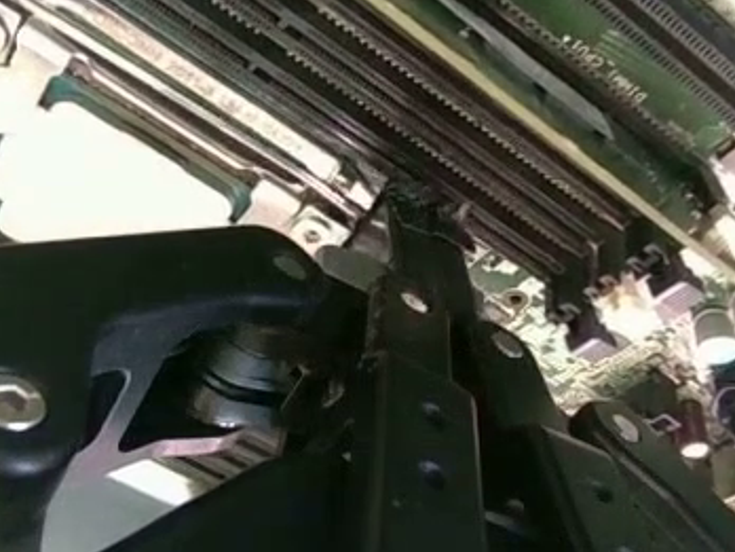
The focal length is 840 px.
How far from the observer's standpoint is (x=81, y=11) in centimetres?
14.2

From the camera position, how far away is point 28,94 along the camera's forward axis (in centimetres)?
15.0

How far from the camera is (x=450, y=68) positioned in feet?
0.455

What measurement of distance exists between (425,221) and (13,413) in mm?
90

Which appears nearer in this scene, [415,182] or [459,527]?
[459,527]

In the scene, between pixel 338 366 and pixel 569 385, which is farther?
pixel 569 385

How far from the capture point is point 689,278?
0.145 metres

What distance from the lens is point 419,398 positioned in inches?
3.61

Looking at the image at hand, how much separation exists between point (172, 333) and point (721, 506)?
0.074 meters

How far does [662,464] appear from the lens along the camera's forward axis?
113mm

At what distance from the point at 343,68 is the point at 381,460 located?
83mm

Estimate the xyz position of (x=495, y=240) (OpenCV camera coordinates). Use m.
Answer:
(0.025, -0.007, 0.163)

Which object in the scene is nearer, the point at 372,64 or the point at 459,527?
the point at 459,527

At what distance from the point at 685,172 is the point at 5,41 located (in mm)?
118

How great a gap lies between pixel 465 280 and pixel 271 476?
66 mm

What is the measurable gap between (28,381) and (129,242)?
29 millimetres

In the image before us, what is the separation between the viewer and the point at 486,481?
0.336ft

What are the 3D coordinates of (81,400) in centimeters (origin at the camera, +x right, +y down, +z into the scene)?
(-2.5, 1.1, 7.4)

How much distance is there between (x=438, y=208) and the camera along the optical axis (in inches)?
6.02

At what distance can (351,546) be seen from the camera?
0.071 metres

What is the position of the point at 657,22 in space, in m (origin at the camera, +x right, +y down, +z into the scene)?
(0.042, -0.036, 0.121)

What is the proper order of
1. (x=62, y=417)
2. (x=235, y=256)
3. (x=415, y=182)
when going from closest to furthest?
(x=62, y=417) → (x=235, y=256) → (x=415, y=182)

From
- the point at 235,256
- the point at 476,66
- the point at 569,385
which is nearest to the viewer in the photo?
the point at 235,256
